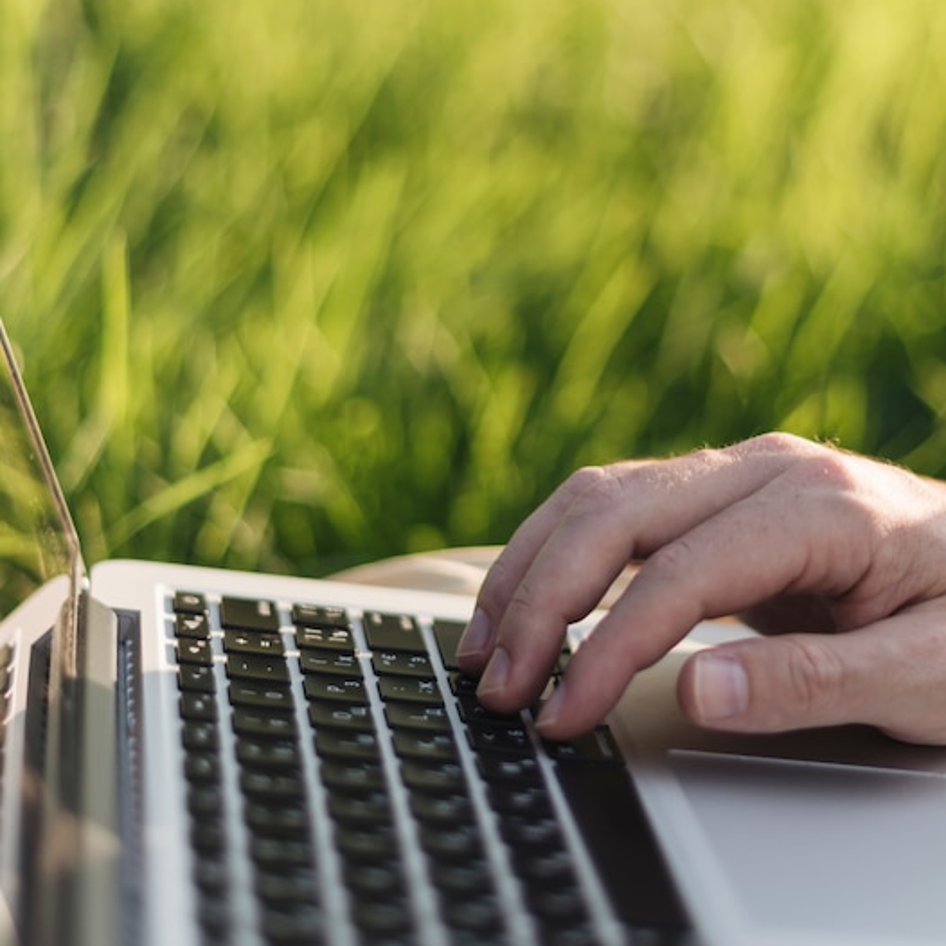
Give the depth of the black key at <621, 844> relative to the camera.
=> 0.624 m
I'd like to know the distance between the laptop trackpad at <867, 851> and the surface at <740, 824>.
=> 0.031 m
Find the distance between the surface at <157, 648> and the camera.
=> 0.697 m
